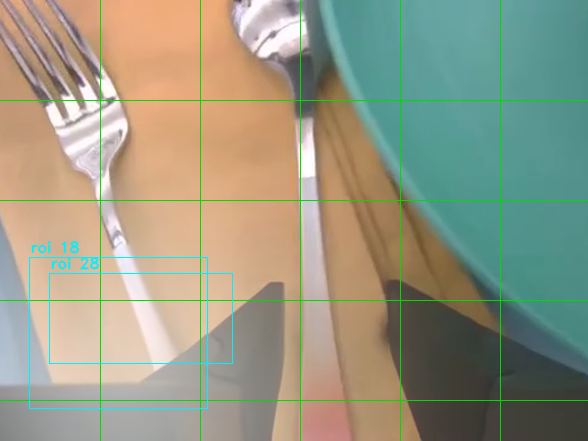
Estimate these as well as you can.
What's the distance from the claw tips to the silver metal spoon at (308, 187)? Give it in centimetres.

The silver metal spoon at (308, 187) sits 3.1 centimeters from the gripper's fingertips.

